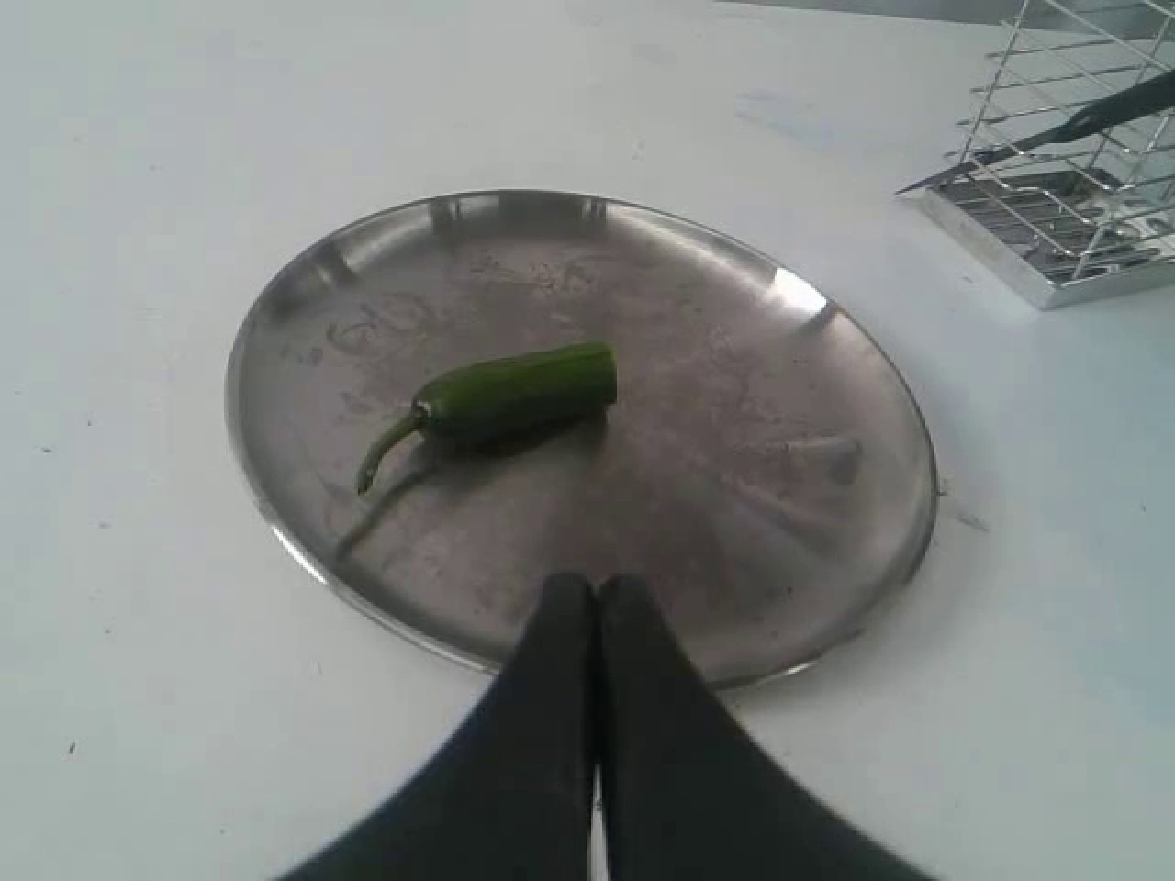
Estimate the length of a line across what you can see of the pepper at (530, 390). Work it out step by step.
Real span ~ 9.0 cm
Edges: (377, 441), (616, 362)
Span in the image = sqrt((616 - 377)**2 + (441 - 362)**2) = 252 px
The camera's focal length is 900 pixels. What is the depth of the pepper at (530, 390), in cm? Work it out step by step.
Depth = focal length * real span / span in the image = 900 * 9.0 / 252 = 32.1 cm
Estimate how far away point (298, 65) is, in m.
0.52
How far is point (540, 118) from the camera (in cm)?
52.3
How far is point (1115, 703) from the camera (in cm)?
28.8
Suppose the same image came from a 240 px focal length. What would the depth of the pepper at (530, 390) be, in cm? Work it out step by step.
Depth = focal length * real span / span in the image = 240 * 9.0 / 252 = 8.6 cm
